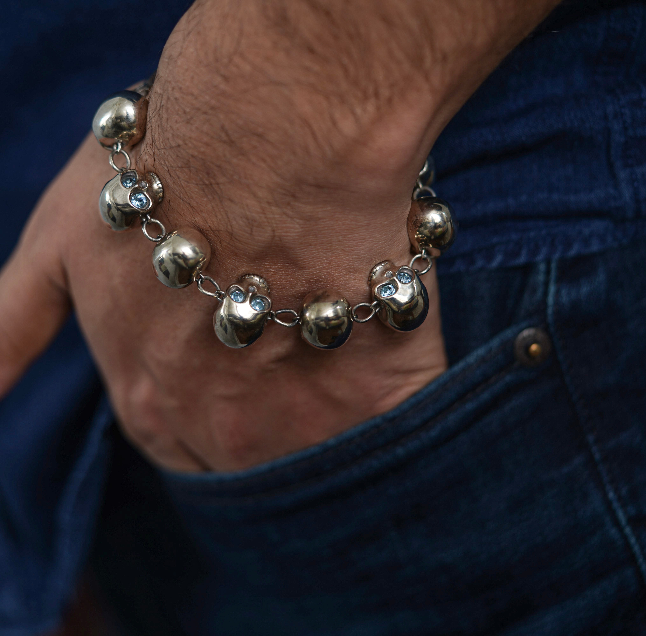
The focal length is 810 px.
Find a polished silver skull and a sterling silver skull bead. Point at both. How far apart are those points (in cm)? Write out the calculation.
Polished silver skull: pixel (398, 295), depth ≈ 18.1 cm
Sterling silver skull bead: pixel (243, 312), depth ≈ 18.0 cm
Gap in the image plane ≈ 3.5 cm
Depth gap = 18.1 − 18.0 = 0.1 cm
Total distance = √(gap in the image plane² + depth gap²) = √(3.5² + 0.1²) = 3.5 cm
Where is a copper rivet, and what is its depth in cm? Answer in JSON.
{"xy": [532, 347], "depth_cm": 19.5}
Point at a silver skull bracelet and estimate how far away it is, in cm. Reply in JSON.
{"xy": [252, 288], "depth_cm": 18.4}
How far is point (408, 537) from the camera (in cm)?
21.4
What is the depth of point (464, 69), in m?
0.167
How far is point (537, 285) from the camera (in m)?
0.196
